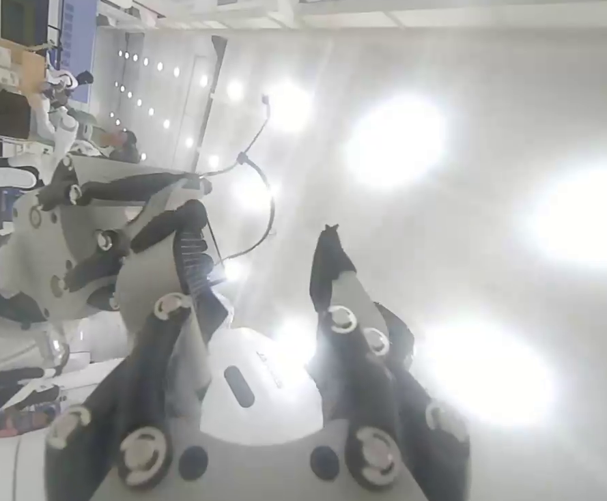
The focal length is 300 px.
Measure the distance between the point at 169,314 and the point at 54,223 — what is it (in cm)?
12.7

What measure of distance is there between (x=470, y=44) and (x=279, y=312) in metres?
2.852

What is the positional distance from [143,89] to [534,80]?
22.488 feet

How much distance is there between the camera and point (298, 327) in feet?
10.542

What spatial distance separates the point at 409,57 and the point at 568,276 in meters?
1.901

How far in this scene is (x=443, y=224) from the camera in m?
2.315

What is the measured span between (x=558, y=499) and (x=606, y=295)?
3.603ft

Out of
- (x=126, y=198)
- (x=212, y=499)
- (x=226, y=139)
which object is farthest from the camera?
(x=226, y=139)

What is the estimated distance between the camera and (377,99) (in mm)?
2670

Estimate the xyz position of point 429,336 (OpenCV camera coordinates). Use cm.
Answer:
(85.1, 60.0, 226.6)

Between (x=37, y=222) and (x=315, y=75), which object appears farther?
(x=315, y=75)

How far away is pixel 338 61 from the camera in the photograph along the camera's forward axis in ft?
9.917

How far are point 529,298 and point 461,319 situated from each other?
1.291 feet

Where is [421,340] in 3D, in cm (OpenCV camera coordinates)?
(80.5, 63.7, 228.8)

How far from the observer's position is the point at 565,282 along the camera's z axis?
1.826 metres

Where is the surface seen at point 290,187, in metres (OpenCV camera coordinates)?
(-0.179, -0.711, 3.398)

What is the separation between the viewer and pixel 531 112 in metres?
1.994

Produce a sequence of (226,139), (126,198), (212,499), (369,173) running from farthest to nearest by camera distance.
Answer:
(226,139) > (369,173) > (126,198) > (212,499)

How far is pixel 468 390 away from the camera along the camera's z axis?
6.257 feet

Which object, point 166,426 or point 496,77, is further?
point 496,77

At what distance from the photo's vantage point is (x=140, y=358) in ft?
0.242

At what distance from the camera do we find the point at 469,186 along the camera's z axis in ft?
7.201

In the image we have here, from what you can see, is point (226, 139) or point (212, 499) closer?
point (212, 499)
